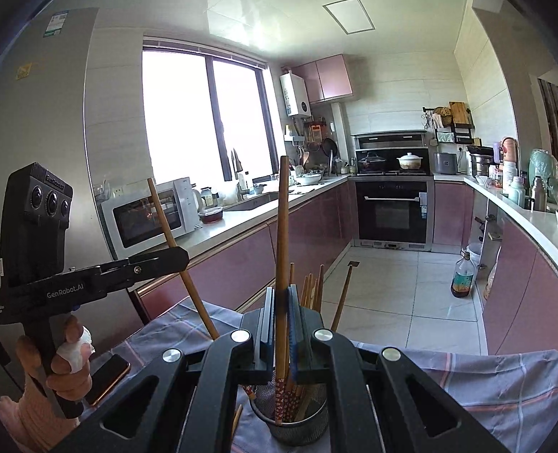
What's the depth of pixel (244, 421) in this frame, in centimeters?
approximately 22.0cm
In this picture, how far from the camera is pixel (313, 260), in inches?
approximately 63.1in
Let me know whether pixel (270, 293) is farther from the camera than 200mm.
no
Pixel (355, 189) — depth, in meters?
approximately 2.171m
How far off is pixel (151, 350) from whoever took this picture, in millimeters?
approximately 366mm
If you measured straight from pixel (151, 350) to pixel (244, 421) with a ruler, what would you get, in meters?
approximately 0.272m
